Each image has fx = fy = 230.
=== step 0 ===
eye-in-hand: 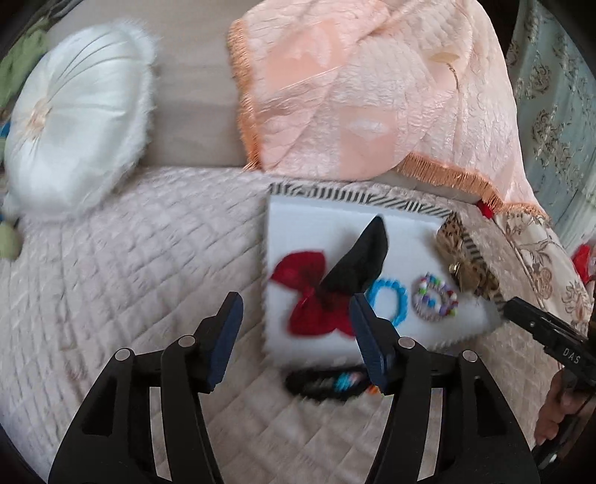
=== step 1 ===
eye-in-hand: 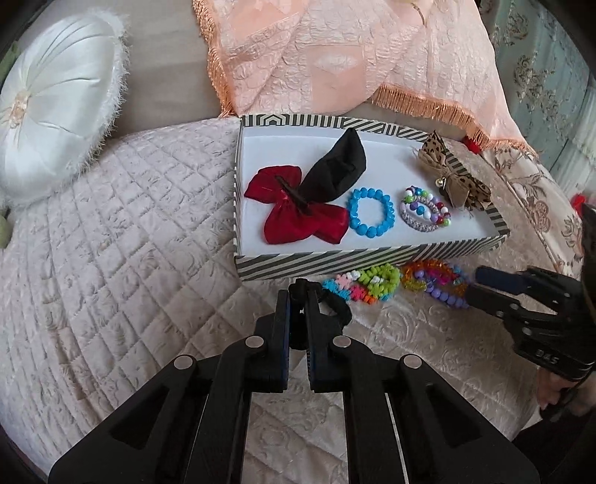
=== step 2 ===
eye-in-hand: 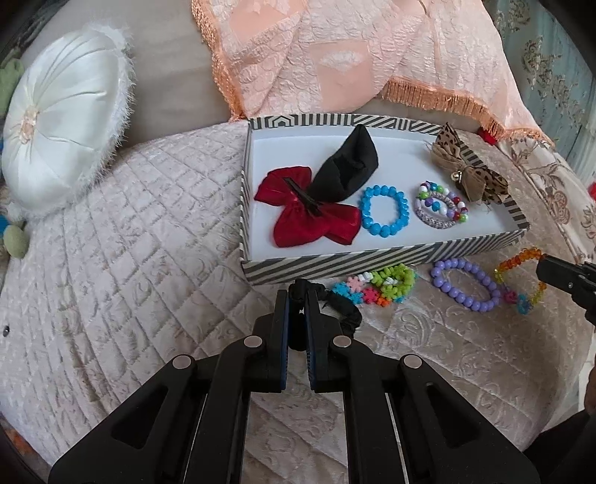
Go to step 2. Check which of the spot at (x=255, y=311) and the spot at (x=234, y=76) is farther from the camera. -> the spot at (x=234, y=76)
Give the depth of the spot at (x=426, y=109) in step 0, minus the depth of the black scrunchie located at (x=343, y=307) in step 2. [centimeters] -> 15.6 cm
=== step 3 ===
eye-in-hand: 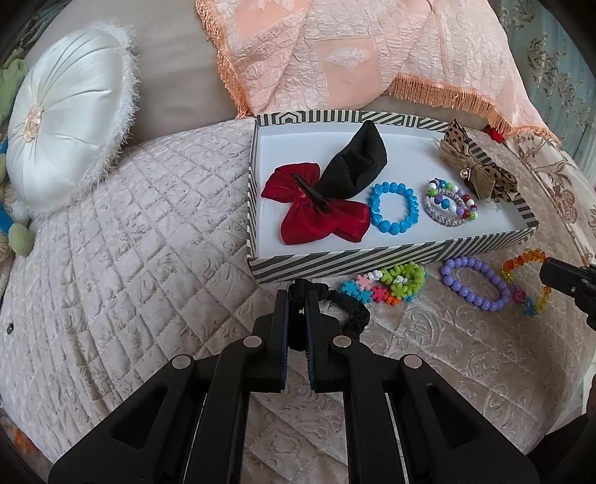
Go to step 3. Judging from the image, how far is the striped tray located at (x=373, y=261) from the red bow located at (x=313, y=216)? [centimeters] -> 6.1 cm
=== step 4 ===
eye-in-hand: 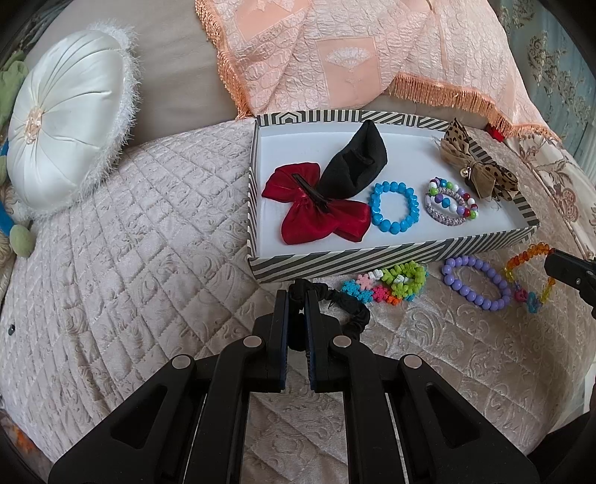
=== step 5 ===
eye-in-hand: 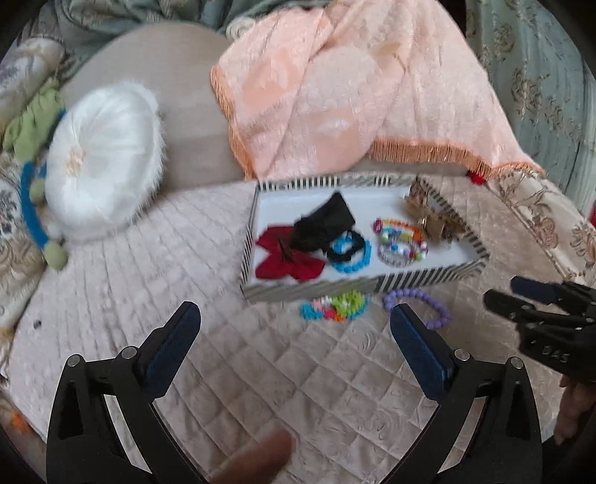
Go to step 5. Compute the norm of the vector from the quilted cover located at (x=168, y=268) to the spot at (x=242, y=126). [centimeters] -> 30.0 cm
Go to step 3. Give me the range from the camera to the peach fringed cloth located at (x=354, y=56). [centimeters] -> 27.8 cm
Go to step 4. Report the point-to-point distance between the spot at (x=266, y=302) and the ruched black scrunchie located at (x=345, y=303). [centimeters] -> 5.6 cm
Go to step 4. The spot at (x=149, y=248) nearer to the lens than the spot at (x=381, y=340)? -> nope
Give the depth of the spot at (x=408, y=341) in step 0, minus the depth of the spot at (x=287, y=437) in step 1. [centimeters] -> -3.3 cm
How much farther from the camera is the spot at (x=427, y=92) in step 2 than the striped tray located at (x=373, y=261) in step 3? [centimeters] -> 16.9 cm
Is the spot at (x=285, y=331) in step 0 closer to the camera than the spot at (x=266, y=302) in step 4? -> nope
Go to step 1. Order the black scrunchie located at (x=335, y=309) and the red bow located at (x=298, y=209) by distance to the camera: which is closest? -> the black scrunchie
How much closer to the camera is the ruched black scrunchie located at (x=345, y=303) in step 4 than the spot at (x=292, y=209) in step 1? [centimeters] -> 5.0 cm
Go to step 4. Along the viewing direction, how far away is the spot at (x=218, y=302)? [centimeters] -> 16.4 cm
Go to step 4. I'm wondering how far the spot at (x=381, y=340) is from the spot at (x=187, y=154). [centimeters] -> 33.3 cm
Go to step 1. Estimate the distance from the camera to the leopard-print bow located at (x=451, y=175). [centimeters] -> 24.8 cm
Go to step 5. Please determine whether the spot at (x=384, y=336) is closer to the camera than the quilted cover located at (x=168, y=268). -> yep
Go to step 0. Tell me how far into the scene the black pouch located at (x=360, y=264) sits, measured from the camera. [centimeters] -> 20.5 cm
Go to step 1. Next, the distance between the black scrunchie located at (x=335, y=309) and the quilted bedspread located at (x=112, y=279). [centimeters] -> 19.6 cm
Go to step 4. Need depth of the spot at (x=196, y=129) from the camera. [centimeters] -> 38.6 cm
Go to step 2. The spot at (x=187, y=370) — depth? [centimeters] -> 6.2 cm
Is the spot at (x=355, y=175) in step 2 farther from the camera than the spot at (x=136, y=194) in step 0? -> nope
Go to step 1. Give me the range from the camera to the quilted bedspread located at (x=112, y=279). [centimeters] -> 16.0 cm
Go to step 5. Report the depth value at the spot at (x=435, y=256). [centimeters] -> 28.4 cm
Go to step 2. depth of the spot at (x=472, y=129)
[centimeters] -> 42.2 cm
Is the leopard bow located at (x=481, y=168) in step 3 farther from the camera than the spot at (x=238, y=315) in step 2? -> yep
